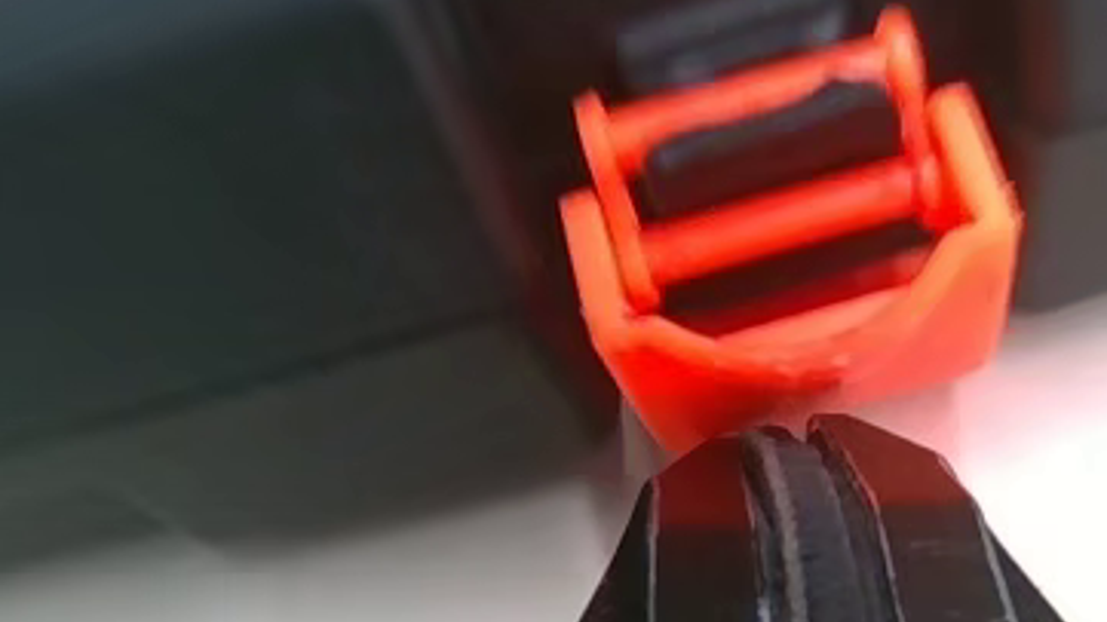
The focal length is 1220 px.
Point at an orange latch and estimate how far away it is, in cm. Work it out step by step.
Pixel: (909, 320)
Edge pixels: (579, 291), (1001, 172)
Size in pixels = sqrt((1001 - 579)**2 + (291 - 172)**2) = 438 px
Real size ~ 2.8 cm
Distance = focal length * real size / size in pixels = 1220 * 2.8 / 438 = 7.8 cm
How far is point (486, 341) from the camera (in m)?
0.091
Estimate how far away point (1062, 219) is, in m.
0.095
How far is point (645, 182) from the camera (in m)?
0.079
